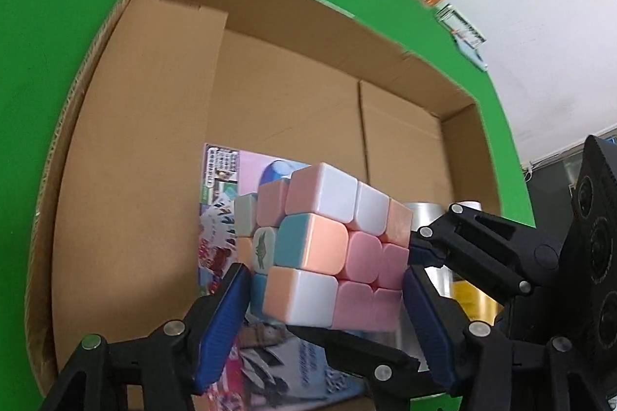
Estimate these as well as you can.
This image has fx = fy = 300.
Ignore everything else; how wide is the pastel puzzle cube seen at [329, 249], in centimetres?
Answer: about 2.5 centimetres
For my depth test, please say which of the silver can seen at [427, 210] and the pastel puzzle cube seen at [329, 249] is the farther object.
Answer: the silver can
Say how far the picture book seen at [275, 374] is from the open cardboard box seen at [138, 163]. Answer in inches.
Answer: about 5.8 inches
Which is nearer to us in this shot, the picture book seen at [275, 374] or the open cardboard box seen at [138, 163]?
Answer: the open cardboard box
